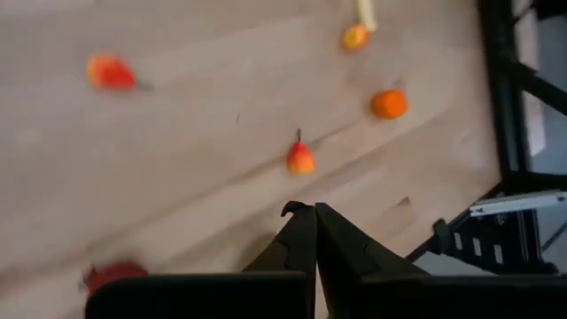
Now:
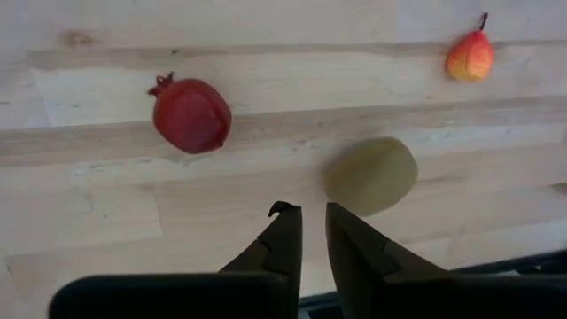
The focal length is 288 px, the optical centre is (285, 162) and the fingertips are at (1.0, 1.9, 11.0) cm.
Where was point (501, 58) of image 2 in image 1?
[322, 147]
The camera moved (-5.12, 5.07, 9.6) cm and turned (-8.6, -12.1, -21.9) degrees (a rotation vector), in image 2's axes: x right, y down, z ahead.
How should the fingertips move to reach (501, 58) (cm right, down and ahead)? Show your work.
In image 1: (322, 147)
Lens distortion: small
Without the rotation = (322, 147) rotated by (8.6, 12.1, 21.9) degrees = (398, 130)
Shift in x = 398 - 501 = -103 px
Pixels from centre = 398 - 285 = 113 px
Depth = (focal length × move right - pixels from centre × move ahead) / shift = (288 × (-5.12) - 113 × 9.6) / (-103) = (-1474.56 - 1084.8) / (-103) = -2559.36 / (-103) = 24.8 cm
Right of the camera ≈ 18.9 cm
Down from the camera ≈ -9.1 cm
Offset = (right, down, depth) - fingertips = (18.9, -9.1, 24.8) - (1.0, 1.9, 11.0) = (17.9, -11.0, 13.8) cm
Between the fingers? no
